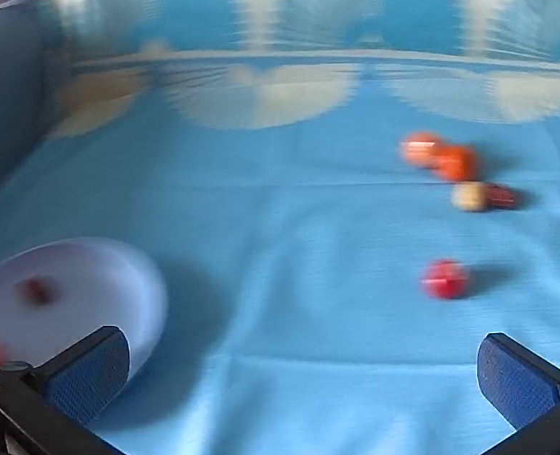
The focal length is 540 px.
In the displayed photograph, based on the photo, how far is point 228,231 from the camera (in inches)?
19.96

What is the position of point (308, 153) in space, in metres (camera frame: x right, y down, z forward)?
(0.031, -0.081, 0.589)

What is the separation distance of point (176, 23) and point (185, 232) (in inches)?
14.15

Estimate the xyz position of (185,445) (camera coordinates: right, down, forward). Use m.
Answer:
(-0.063, 0.144, 0.333)

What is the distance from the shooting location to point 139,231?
0.52m

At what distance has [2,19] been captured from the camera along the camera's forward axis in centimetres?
68.1

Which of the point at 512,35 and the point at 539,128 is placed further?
the point at 512,35

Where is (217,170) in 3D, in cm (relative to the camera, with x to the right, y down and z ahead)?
(-6.8, -6.2, 58.4)

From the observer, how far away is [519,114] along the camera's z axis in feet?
1.95

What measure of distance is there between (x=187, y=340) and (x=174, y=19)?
493 mm

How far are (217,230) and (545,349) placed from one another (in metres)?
0.31

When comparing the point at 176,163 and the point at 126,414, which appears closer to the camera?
the point at 126,414

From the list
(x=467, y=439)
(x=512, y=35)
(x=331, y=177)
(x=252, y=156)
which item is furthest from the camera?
(x=512, y=35)

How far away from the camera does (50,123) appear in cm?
71.2

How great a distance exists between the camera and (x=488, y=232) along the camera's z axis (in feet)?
1.50

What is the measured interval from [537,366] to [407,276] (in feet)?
1.10

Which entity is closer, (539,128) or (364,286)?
(364,286)

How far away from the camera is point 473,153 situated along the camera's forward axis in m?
0.50

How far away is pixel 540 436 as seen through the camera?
0.224 ft

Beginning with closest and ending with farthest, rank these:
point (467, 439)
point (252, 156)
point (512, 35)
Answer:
point (467, 439), point (252, 156), point (512, 35)

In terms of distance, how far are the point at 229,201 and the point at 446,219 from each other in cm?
21.3

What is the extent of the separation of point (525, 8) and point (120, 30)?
1.880 ft

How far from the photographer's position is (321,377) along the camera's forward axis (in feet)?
1.20
